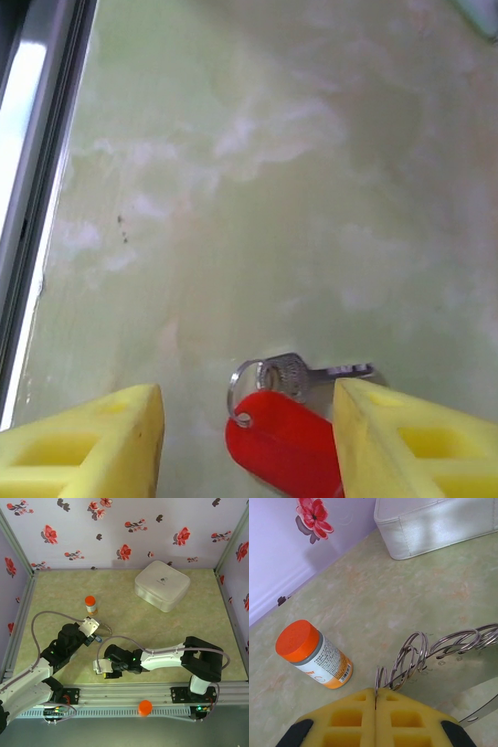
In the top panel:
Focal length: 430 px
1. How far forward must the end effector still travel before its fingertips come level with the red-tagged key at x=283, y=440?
Looks like 1.2 centimetres.
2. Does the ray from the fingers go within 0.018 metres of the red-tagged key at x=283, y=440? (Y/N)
N
